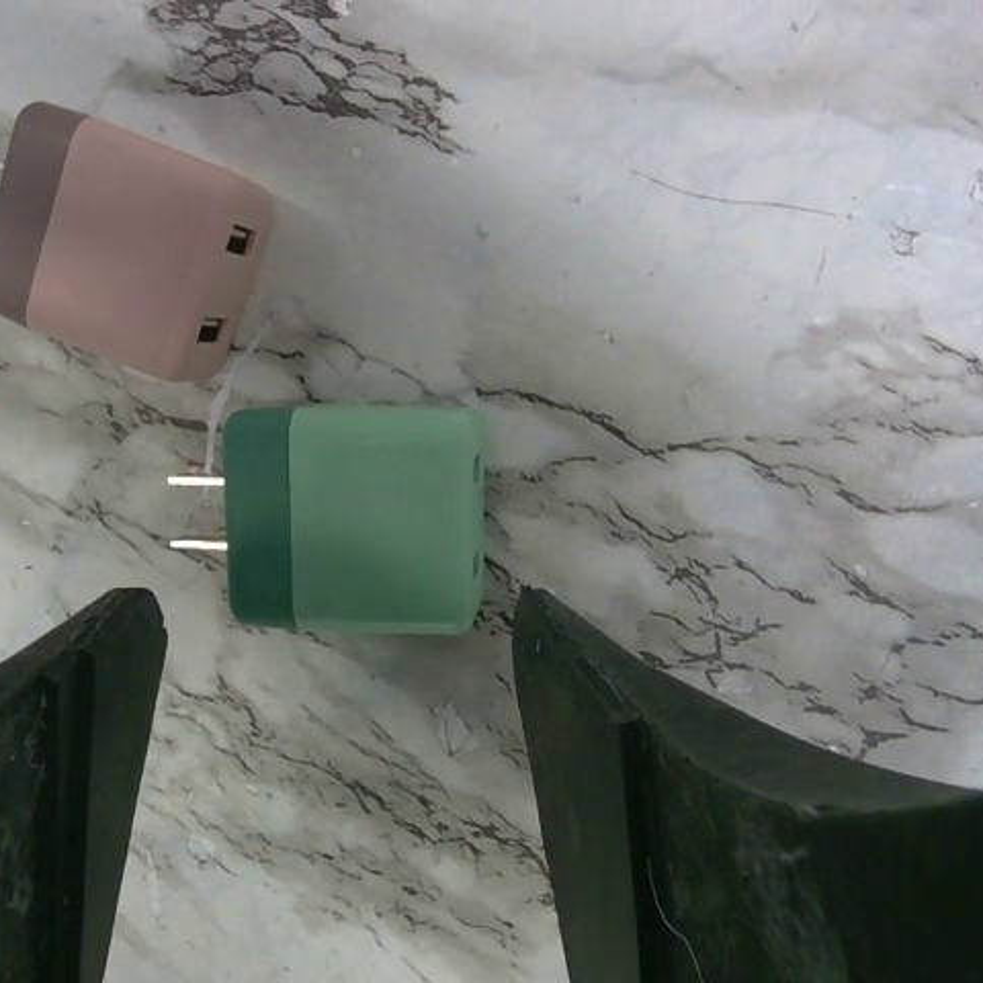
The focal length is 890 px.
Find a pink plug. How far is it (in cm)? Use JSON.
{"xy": [130, 242], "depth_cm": 16.1}
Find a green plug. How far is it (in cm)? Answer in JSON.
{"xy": [361, 517], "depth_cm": 15.6}
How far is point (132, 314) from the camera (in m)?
0.163
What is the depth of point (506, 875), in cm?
18.8
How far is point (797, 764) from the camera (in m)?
0.075
